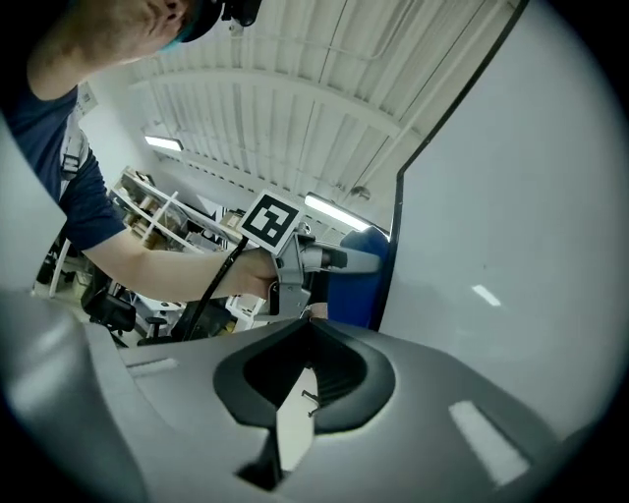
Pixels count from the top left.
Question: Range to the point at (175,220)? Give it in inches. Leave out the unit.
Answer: 81.4

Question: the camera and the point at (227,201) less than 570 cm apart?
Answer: yes

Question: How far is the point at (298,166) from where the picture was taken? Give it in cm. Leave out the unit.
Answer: 180.3

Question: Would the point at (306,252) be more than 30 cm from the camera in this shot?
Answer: no

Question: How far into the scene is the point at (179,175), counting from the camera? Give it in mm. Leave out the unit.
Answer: 2375

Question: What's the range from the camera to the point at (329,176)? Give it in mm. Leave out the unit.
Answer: 1751

